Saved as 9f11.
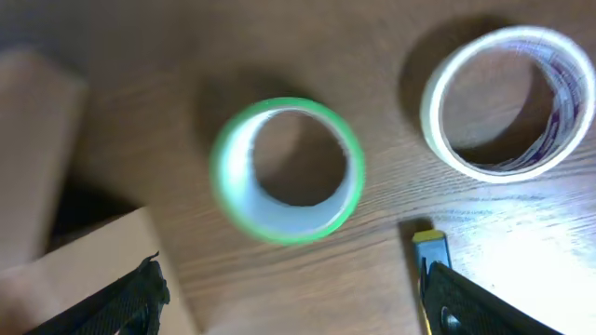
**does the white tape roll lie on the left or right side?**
Right.

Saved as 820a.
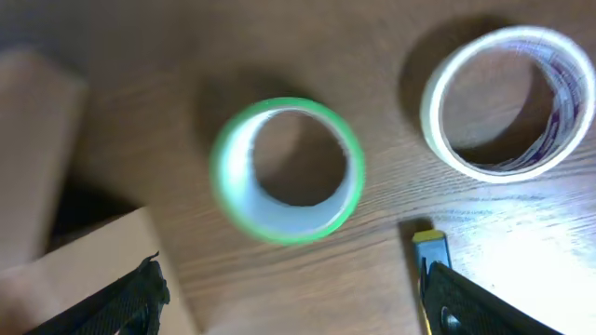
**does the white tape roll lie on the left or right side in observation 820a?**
Right.

